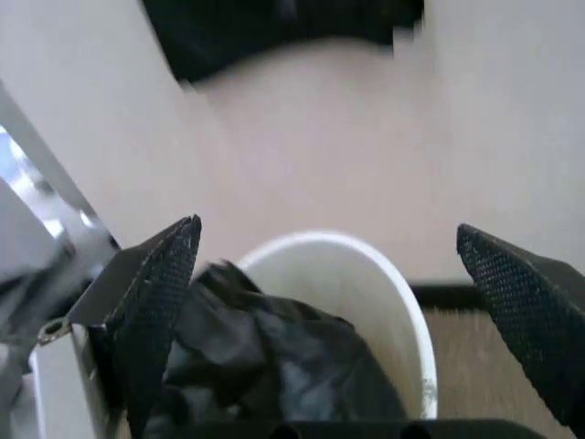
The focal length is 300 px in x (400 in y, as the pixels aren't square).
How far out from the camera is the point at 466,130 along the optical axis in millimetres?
365

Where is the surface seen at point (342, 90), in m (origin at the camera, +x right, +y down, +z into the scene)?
(0.069, -0.127, 0.382)

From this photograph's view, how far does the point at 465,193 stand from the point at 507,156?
0.198 ft

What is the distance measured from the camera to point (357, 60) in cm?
35.8

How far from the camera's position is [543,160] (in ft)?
1.174

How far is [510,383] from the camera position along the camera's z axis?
17.27 inches

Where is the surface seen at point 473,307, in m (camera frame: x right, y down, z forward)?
(0.323, 0.115, 0.511)

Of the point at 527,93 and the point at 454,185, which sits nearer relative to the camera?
the point at 527,93

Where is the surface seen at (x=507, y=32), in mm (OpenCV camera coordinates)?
(227, -145, 301)

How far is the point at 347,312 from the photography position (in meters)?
0.377

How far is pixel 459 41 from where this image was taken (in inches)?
12.47

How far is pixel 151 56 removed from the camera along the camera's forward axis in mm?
432

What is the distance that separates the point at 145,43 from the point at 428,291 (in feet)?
1.803

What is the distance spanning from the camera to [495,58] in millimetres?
315

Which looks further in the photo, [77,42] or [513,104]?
[77,42]

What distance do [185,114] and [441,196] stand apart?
40.3 centimetres

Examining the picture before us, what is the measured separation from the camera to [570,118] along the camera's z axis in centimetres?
32.5

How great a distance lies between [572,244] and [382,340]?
30.8 cm

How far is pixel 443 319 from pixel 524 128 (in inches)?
11.14

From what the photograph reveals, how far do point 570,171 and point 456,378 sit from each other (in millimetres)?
273
